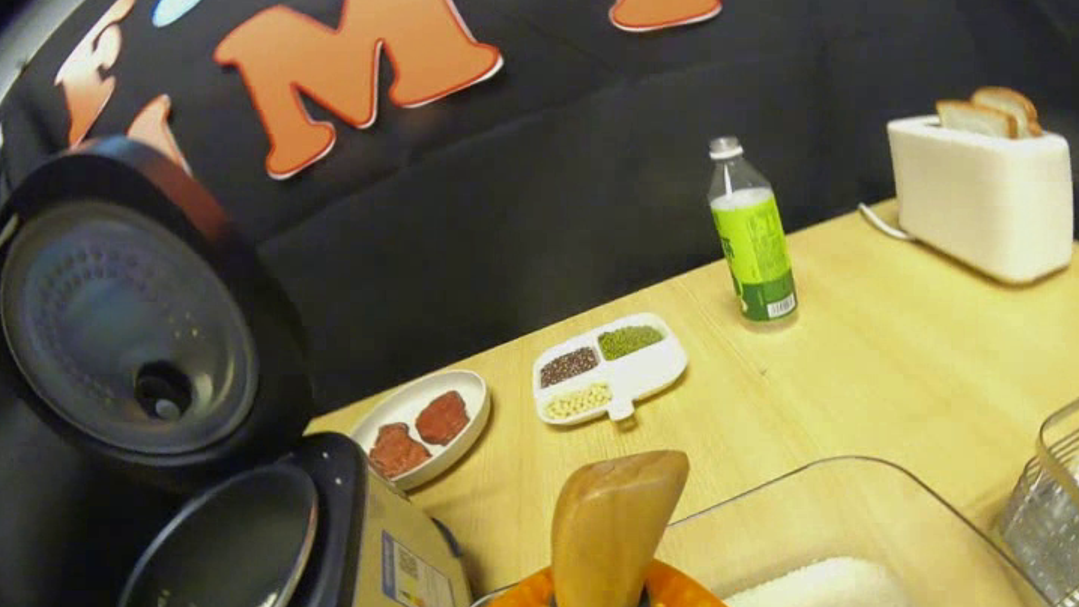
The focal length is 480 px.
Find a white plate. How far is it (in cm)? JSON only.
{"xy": [646, 370], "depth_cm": 47.5}
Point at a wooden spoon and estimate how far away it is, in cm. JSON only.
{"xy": [621, 493], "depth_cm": 10.4}
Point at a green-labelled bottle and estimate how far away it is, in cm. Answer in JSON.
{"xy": [747, 220], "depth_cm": 40.4}
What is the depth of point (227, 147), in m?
0.52
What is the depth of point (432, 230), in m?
0.64
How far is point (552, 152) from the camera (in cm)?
59.9
